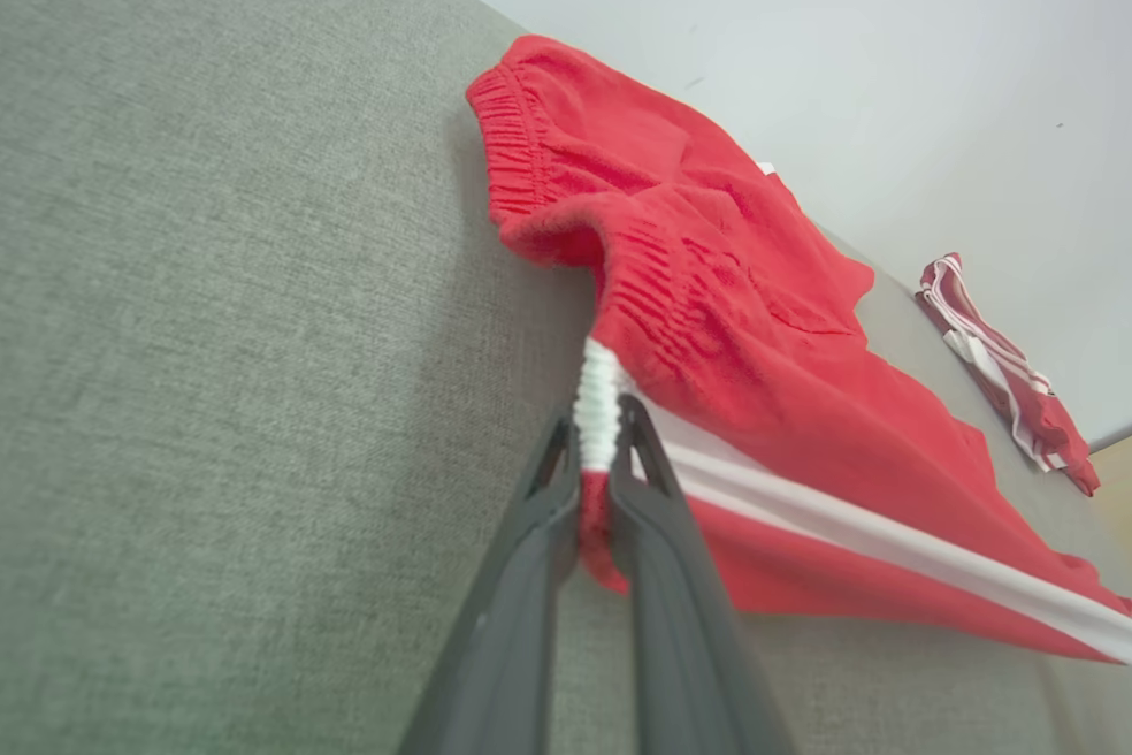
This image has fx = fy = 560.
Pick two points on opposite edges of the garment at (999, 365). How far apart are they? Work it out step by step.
Physical span ~ 24.9 cm
Endpoints: (929, 265), (1090, 495)
Span in pixels = sqrt((1090 - 929)**2 + (495 - 265)**2) = 281 px
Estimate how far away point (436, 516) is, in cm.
12.9
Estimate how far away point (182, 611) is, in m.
0.095
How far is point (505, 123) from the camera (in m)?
0.195
